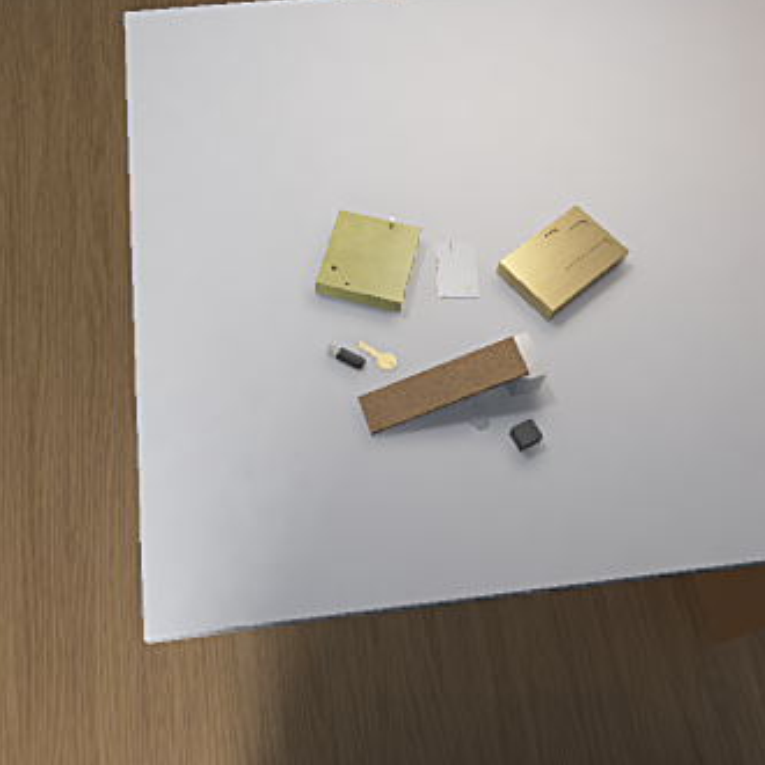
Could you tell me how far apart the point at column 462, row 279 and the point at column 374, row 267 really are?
12.1 centimetres
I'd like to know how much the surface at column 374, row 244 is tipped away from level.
0°
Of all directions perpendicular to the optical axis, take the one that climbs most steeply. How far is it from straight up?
65°
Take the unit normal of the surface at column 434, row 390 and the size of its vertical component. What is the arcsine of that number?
76°
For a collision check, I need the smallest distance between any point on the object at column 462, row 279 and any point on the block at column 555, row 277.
2.5 centimetres
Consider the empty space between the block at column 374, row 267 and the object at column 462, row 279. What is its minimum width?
2.1 centimetres
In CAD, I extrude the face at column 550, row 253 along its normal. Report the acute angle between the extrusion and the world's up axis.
0°
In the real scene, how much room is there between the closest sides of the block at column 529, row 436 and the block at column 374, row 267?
21.1 centimetres
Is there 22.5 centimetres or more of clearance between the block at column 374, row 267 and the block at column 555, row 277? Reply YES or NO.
NO
